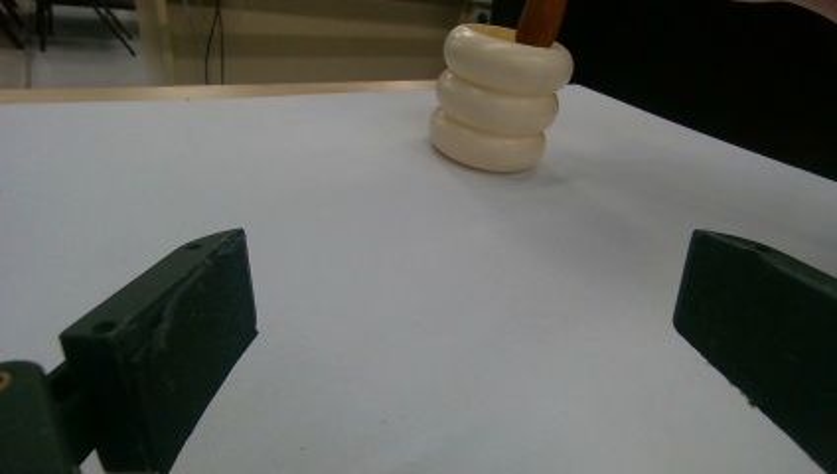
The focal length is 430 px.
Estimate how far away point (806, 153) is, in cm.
71.5
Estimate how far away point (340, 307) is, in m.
0.20
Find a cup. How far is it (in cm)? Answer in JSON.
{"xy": [500, 97], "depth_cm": 32.2}
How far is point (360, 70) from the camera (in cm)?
163.2
